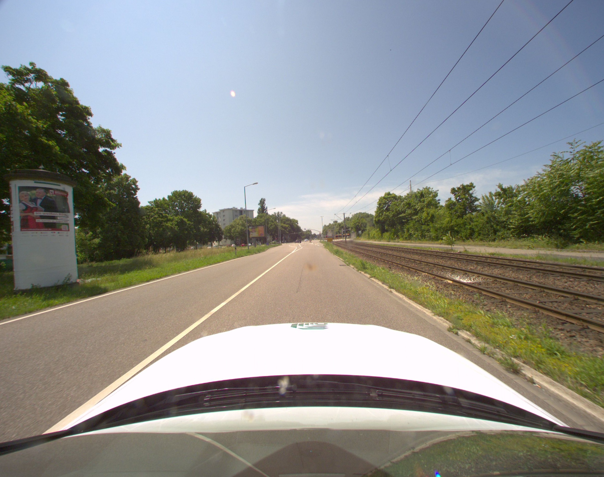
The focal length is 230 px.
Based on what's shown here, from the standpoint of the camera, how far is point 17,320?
16.1 ft

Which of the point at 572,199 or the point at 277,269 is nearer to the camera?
the point at 277,269

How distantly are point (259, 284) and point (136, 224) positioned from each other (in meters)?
38.8

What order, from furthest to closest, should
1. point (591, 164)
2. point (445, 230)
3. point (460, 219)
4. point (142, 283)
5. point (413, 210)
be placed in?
point (413, 210) → point (445, 230) → point (460, 219) → point (591, 164) → point (142, 283)

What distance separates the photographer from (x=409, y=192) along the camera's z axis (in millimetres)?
40860

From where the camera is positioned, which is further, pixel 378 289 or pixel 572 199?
pixel 572 199

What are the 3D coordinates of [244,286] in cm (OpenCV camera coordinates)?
(-206, 162, 751)

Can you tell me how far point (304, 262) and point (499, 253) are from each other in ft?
42.3

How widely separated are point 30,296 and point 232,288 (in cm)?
593

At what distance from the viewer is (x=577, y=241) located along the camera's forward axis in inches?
583

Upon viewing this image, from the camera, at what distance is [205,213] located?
7962cm

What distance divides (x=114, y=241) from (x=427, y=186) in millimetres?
51928

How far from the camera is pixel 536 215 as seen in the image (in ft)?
56.0

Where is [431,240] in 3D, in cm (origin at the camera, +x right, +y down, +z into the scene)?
(1905, 51, 3438)

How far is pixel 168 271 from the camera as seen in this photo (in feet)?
38.4

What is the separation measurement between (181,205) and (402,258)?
7974 centimetres

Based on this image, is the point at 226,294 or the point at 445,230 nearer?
the point at 226,294

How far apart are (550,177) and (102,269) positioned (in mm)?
28819

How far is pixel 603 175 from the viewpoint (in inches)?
505

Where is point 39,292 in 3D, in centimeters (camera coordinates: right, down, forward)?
(-830, 172, 704)

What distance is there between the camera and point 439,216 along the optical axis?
3056 centimetres

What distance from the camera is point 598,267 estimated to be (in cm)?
739

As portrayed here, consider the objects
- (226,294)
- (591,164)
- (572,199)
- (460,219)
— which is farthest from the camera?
(460,219)
